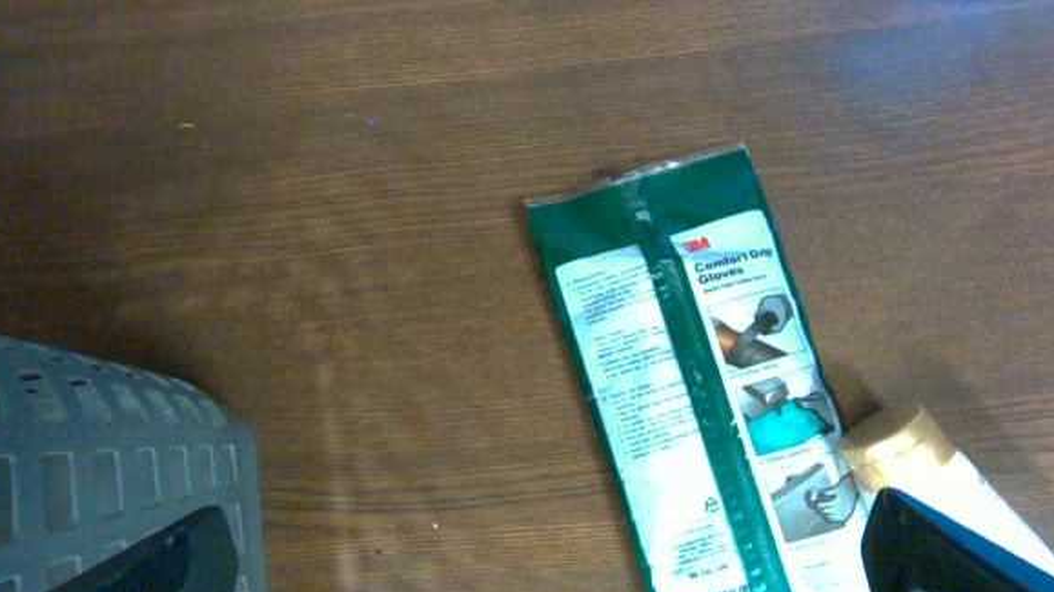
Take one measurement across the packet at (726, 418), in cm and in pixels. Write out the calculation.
Physical span ~ 12.8 cm
Opposite edges: (608, 456), (827, 387)
Span in the image = sqrt((827 - 608)**2 + (456 - 387)**2) = 230 px
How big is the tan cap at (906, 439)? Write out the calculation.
Physical span ~ 4.7 cm
Opposite edges: (849, 462), (939, 427)
Span in the image = sqrt((939 - 849)**2 + (462 - 427)**2) = 97 px
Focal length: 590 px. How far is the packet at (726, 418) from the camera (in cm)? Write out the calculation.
Distance from the camera = focal length * physical span / span in the image = 590 * 12.8 / 230 = 32.8 cm
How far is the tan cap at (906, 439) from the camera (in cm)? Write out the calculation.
Distance from the camera = focal length * physical span / span in the image = 590 * 4.7 / 97 = 28.6 cm
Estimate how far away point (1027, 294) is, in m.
0.340
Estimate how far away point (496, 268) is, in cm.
36.6
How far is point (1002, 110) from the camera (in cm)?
35.7
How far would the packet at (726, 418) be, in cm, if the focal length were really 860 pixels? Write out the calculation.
Distance from the camera = focal length * physical span / span in the image = 860 * 12.8 / 230 = 47.9 cm
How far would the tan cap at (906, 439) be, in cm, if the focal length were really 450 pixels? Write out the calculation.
Distance from the camera = focal length * physical span / span in the image = 450 * 4.7 / 97 = 21.8 cm
